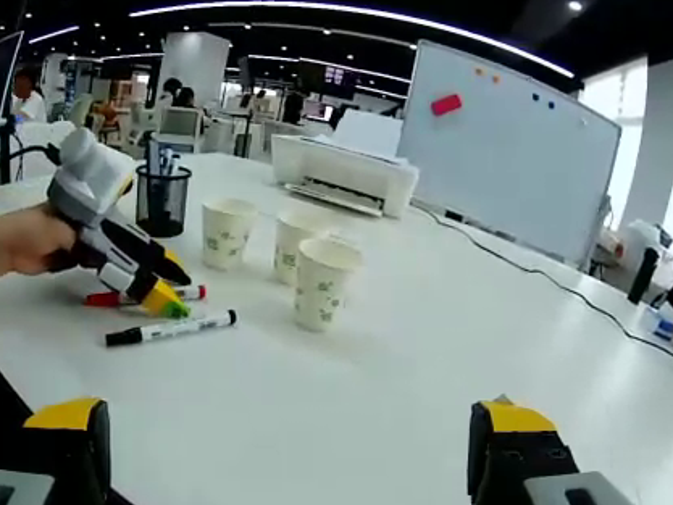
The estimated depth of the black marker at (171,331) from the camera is 11.0 inches.
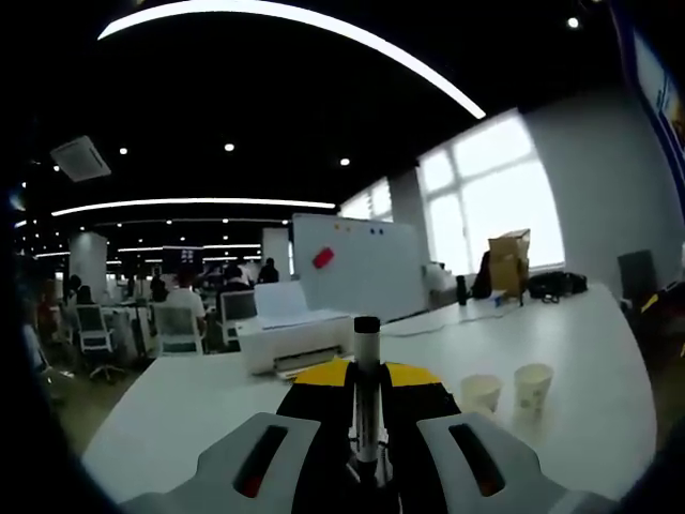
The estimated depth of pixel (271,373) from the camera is 23.5 inches.
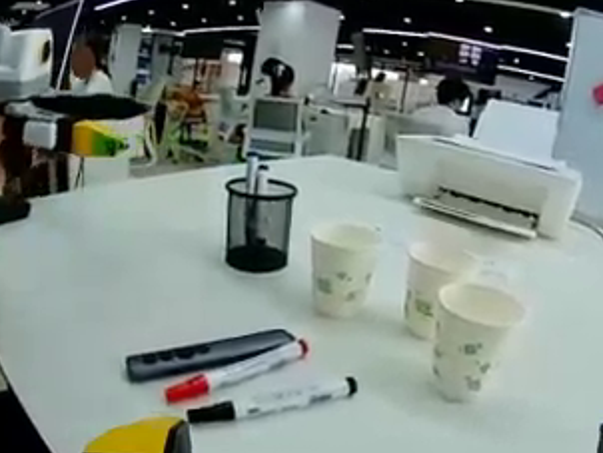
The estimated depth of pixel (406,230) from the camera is 29.0 inches.
